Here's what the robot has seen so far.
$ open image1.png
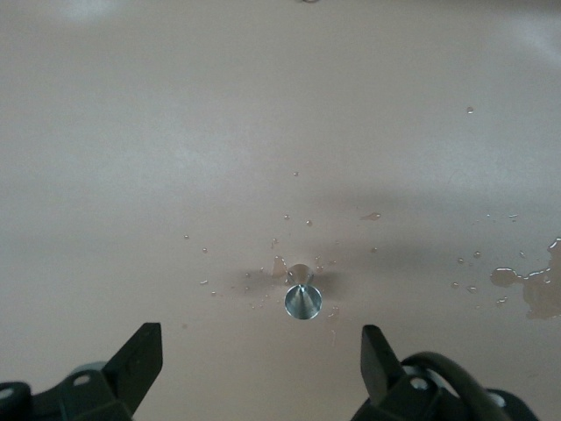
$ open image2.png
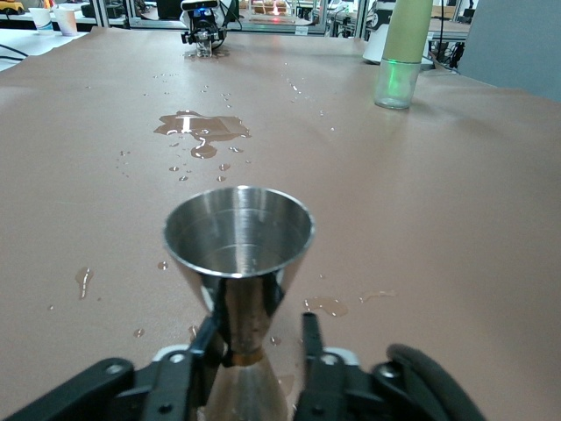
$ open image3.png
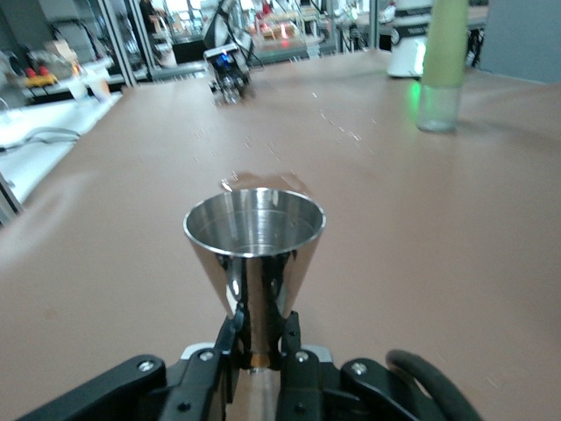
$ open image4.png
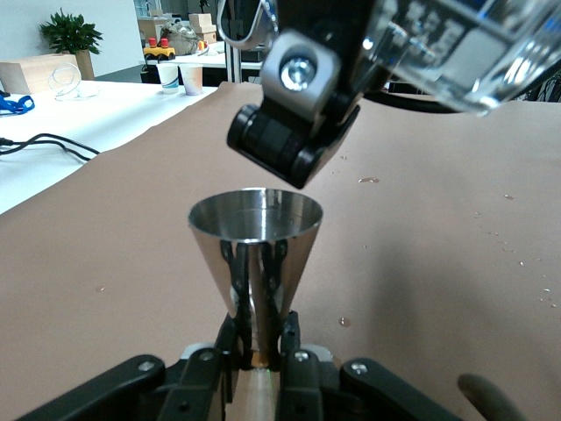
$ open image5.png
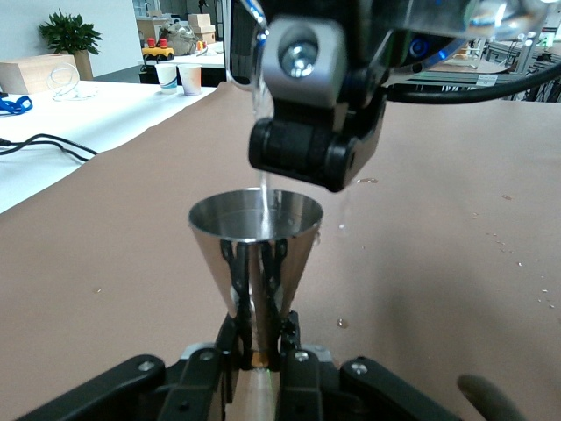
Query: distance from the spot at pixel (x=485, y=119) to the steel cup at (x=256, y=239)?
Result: 37.8 inches
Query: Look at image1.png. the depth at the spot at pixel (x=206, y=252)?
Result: 21.5 inches
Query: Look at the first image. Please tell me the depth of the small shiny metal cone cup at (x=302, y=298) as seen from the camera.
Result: 17.2 inches
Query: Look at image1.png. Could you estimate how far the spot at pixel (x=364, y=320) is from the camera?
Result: 21.8 inches
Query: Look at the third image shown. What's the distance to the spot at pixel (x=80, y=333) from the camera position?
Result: 12.7 inches
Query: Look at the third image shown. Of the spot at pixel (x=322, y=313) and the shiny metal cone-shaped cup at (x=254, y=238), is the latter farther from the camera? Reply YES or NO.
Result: NO
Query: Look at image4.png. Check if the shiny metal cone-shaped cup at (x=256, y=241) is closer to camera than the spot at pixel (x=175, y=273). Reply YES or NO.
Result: YES
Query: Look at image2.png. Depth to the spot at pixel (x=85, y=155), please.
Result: 16.2 inches
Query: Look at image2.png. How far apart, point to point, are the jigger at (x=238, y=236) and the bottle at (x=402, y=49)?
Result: 23.5 inches
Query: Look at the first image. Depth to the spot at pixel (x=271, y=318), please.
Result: 21.9 inches
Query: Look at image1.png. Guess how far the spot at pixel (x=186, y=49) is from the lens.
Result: 20.1 inches
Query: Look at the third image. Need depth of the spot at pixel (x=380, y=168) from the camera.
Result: 21.5 inches
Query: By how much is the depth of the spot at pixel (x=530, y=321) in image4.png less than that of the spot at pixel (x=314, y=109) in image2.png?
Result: 12.7 inches
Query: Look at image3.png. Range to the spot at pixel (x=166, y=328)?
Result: 12.4 inches
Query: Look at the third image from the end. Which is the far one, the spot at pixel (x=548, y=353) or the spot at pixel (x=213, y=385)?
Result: The spot at pixel (x=548, y=353)
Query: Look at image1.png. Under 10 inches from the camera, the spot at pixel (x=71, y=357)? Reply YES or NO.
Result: NO
